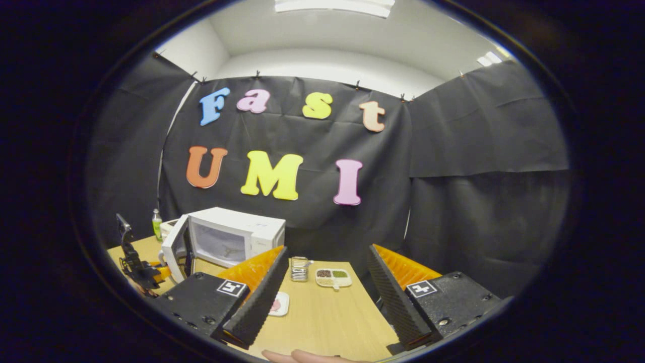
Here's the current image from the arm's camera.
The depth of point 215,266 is 530 mm.
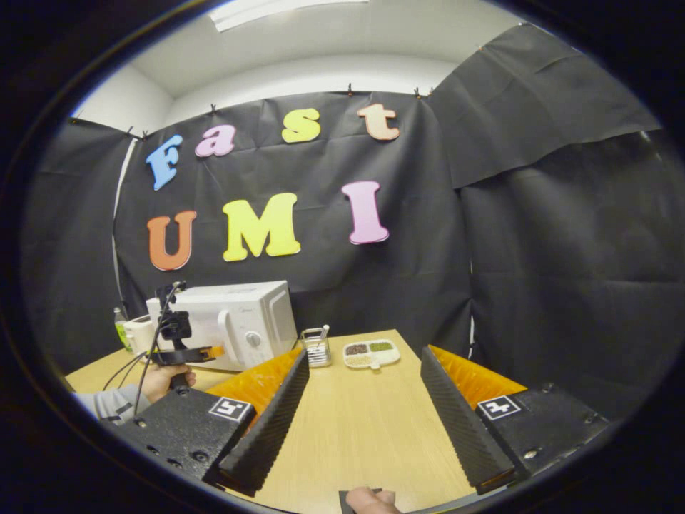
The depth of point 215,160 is 932 mm.
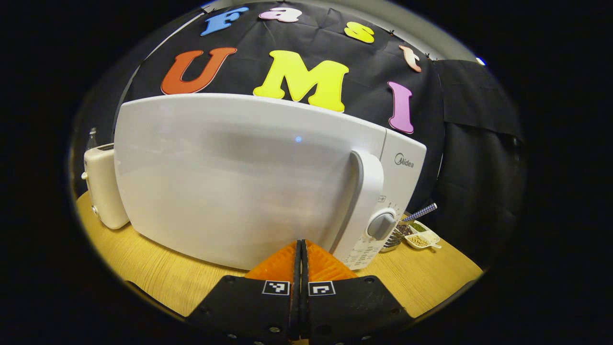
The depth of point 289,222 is 145 mm.
